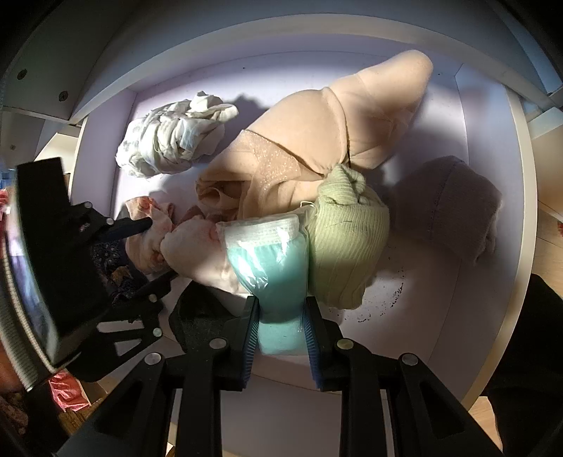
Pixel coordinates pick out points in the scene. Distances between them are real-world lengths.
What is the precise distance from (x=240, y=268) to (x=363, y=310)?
0.377 ft

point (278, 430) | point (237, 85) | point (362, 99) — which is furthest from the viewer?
point (237, 85)

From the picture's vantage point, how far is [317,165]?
0.403ft

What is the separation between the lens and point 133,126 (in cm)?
14.7

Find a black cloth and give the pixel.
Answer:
[201,316]

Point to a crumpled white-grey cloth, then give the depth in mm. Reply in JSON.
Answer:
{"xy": [169, 144], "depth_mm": 144}

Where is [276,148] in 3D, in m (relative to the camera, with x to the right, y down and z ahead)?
(-0.002, -0.057, 0.119)

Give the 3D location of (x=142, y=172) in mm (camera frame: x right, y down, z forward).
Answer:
(-131, -69, 166)

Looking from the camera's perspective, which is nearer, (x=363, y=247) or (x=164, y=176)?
(x=363, y=247)

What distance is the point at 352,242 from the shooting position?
10.6cm

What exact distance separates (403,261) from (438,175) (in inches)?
2.97

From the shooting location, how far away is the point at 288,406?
0.163 m

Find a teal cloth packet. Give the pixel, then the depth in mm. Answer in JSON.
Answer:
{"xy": [274, 274], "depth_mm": 109}

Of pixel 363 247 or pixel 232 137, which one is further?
pixel 232 137

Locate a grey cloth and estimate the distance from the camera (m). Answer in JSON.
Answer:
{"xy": [447, 211], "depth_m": 0.106}

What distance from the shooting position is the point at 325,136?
0.376 ft

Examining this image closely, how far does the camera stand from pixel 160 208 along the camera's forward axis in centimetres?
18.0

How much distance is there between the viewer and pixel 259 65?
0.572 ft

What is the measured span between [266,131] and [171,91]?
0.210 meters

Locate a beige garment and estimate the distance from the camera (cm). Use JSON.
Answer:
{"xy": [317, 148], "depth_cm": 11.8}

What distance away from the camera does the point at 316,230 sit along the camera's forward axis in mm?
112

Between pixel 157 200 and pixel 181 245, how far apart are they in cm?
10.9

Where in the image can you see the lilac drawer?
(493, 148)
